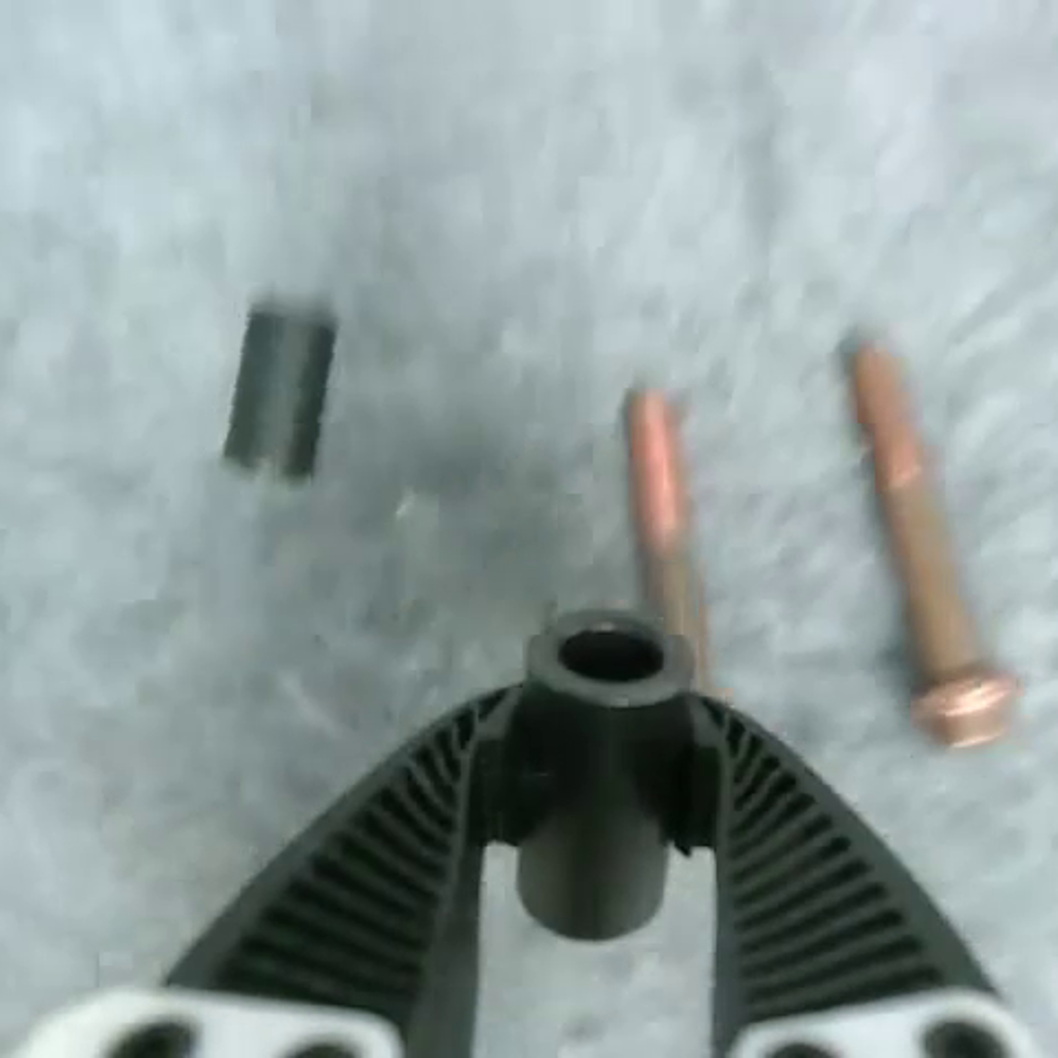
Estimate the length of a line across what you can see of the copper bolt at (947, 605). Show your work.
Real span ≈ 6.2 cm
Opposite edges: (911, 414), (973, 743)
Apparent span = √((973 − 911)² + (743 − 414)²) = 335 px
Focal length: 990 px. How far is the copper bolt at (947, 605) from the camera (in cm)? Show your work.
Distance from the camera = focal length × real span / apparent span = 990 × 6.2 / 335 = 18.3 cm
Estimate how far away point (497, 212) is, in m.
0.22
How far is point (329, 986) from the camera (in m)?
0.08
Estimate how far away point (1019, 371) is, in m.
0.19
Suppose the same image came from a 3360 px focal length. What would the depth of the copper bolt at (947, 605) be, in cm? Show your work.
Distance from the camera = focal length × real span / apparent span = 3360 × 6.2 / 335 = 62.2 cm
